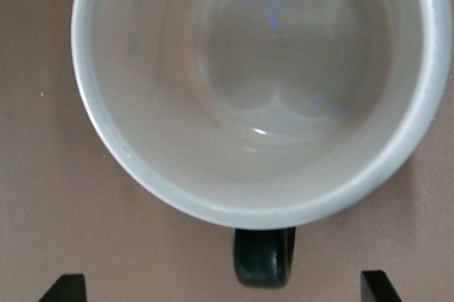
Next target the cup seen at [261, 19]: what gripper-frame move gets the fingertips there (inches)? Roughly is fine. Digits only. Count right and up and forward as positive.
(+1, +4, +2)

